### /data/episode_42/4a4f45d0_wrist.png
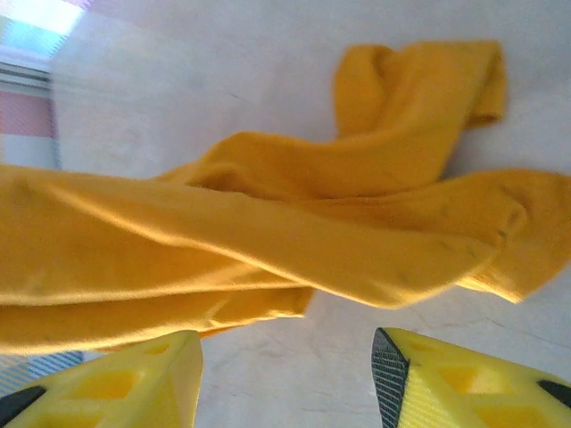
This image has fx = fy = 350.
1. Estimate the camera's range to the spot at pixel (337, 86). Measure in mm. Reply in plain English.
Measured from the camera, the spot at pixel (337, 86) is 251 mm away.
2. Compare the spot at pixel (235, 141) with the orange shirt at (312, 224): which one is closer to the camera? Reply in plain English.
Of the orange shirt at (312, 224) and the spot at pixel (235, 141), the one nearer the lens is the orange shirt at (312, 224).
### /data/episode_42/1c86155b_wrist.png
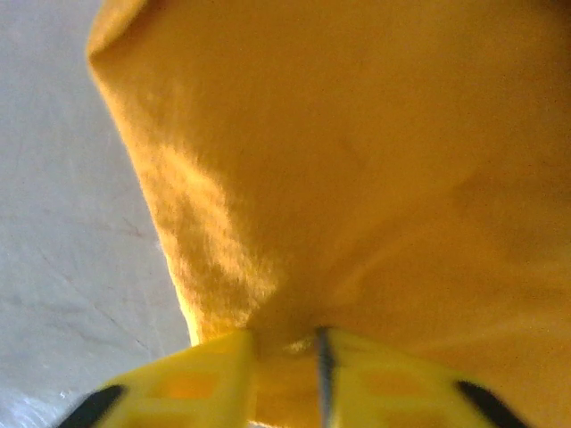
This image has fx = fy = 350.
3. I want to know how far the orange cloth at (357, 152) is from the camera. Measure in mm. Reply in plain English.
The depth at the orange cloth at (357, 152) is 93 mm.
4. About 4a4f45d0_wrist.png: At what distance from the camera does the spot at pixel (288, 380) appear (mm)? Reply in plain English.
The spot at pixel (288, 380) is at a depth of 313 mm.
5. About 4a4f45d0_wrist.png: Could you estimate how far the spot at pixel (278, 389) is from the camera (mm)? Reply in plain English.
The estimated depth of the spot at pixel (278, 389) from the camera is 321 mm.
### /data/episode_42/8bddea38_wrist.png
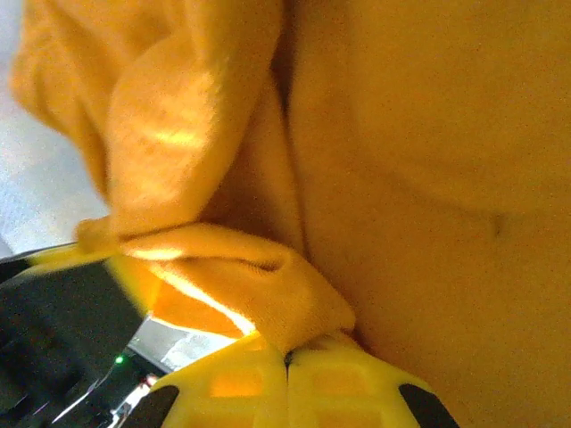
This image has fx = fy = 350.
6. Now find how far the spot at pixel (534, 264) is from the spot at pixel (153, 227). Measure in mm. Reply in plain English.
Measured in 3D, the distance from the spot at pixel (153, 227) to the spot at pixel (534, 264) is 106 mm.
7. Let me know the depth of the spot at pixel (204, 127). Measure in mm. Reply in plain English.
The image puts the spot at pixel (204, 127) at a depth of 87 mm.
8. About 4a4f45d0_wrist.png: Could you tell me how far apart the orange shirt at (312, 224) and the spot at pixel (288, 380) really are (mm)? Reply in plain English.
The distance separating the orange shirt at (312, 224) and the spot at pixel (288, 380) is roughly 189 mm.
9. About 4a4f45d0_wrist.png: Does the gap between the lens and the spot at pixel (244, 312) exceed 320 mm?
No
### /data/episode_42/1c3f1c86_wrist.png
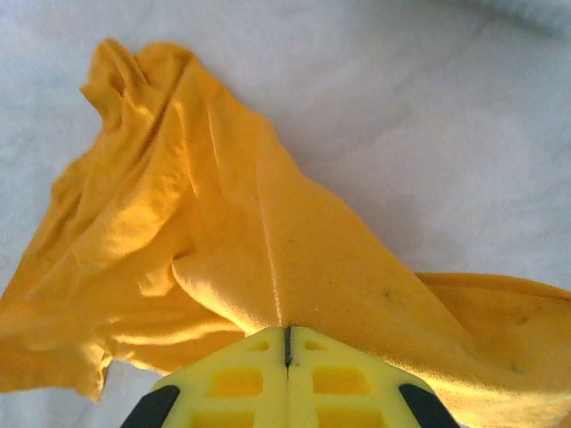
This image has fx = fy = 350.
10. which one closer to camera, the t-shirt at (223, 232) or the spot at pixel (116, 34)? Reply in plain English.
Of the t-shirt at (223, 232) and the spot at pixel (116, 34), the lower depth value goes to the t-shirt at (223, 232).
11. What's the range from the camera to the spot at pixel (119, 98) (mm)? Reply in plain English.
The camera is separated from the spot at pixel (119, 98) by 390 mm.
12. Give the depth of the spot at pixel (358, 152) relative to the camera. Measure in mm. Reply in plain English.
The camera sees the spot at pixel (358, 152) at a depth of 331 mm.
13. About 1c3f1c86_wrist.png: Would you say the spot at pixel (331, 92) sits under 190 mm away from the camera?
No
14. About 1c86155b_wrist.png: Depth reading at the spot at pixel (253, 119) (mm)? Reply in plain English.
Along the camera's viewing axis, the spot at pixel (253, 119) is 94 mm out.
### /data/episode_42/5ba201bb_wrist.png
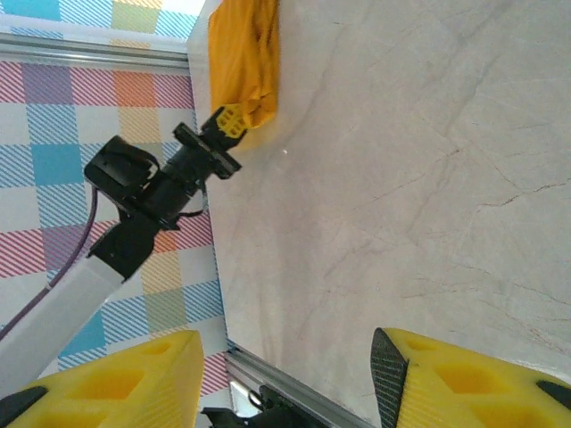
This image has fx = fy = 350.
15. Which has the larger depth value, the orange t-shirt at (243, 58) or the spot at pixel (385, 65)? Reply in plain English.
Between the orange t-shirt at (243, 58) and the spot at pixel (385, 65), the one lying at greater depth is the orange t-shirt at (243, 58).
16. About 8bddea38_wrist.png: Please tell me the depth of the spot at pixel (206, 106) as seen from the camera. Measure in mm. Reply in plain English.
Measured from the camera, the spot at pixel (206, 106) is 85 mm away.
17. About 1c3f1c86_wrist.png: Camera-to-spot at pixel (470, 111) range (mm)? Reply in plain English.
The spot at pixel (470, 111) appears at a camera distance of 301 mm.
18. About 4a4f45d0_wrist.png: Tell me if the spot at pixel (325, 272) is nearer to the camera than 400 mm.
Yes
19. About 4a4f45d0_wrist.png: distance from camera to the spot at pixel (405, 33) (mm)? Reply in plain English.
Seen from the camera, the spot at pixel (405, 33) lies at a depth of 224 mm.
